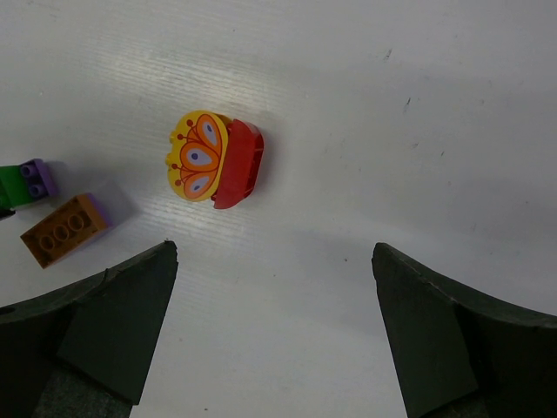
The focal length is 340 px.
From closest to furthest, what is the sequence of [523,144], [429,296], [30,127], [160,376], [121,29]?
1. [429,296]
2. [523,144]
3. [121,29]
4. [30,127]
5. [160,376]

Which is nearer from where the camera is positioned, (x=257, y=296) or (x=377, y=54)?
(x=377, y=54)

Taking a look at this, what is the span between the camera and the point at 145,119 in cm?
26.8

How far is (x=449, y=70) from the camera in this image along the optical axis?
23.4 centimetres

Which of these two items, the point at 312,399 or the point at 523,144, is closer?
the point at 523,144

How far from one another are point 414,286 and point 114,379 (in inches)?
3.60

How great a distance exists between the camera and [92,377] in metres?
0.087

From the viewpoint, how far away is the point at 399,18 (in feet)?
0.761

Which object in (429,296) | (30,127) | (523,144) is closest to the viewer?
(429,296)

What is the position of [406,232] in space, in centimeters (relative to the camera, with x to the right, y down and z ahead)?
(9.2, 1.9, 25.9)

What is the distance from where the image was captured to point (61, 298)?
86 millimetres

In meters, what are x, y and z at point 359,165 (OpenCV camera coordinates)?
(0.055, -0.031, 0.254)

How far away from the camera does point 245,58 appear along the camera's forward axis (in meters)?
0.250

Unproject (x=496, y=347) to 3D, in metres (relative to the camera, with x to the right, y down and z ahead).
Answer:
(0.038, 0.025, 0.061)

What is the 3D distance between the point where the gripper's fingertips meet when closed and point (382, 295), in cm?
4.9

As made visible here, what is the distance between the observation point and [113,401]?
3.83 inches

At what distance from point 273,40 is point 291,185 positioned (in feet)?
0.346

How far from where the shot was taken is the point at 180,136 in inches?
9.26

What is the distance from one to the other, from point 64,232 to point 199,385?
17.6 cm

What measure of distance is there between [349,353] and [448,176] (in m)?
0.162

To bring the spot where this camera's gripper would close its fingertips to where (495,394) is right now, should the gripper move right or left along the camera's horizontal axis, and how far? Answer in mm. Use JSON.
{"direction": "right", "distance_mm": 46}

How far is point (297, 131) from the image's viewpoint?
0.255m

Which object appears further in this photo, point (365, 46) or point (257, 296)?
point (257, 296)

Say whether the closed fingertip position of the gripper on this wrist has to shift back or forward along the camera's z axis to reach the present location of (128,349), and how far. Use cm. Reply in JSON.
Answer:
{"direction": "back", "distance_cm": 4.3}

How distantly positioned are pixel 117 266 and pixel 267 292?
0.598 feet

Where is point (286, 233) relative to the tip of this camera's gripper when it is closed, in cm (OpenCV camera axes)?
(0.6, 0.2, 12.2)

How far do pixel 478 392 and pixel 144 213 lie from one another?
26.8 centimetres
